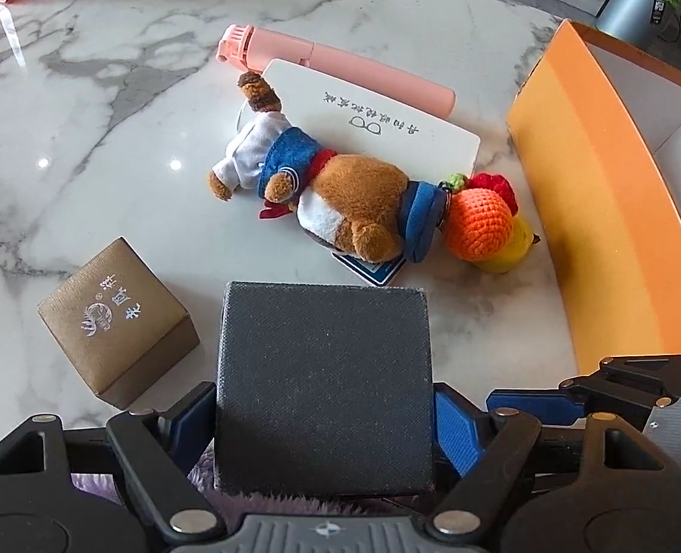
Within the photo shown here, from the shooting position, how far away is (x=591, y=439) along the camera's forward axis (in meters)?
0.08

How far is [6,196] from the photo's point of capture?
0.795 feet

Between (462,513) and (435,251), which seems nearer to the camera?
(462,513)

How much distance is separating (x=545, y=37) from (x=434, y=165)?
351 mm

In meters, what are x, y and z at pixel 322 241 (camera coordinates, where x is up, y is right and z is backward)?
(0.020, -0.010, -0.251)

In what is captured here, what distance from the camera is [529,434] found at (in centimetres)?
8.7

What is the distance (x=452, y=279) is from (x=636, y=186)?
5.05 inches

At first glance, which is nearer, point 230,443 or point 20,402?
point 230,443

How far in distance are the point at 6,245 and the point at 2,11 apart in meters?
0.35

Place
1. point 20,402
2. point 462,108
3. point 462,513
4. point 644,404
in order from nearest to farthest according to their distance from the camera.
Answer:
point 462,513
point 644,404
point 20,402
point 462,108

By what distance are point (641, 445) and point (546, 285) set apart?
23.0 centimetres

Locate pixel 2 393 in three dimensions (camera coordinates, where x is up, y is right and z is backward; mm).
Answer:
(-65, -189, -192)

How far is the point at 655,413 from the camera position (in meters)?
0.14

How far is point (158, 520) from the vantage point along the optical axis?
58 millimetres

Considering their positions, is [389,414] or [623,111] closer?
[389,414]

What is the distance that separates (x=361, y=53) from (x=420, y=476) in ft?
1.15

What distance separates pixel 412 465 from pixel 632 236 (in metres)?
0.19

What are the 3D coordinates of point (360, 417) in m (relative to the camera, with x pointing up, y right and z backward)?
(-0.041, 0.006, -0.127)

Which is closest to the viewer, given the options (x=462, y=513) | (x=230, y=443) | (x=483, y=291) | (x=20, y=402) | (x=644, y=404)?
(x=462, y=513)

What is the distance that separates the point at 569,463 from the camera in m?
0.08

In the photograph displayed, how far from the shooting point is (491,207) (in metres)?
0.23

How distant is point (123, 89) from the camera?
0.30m

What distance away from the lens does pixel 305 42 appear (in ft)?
0.94
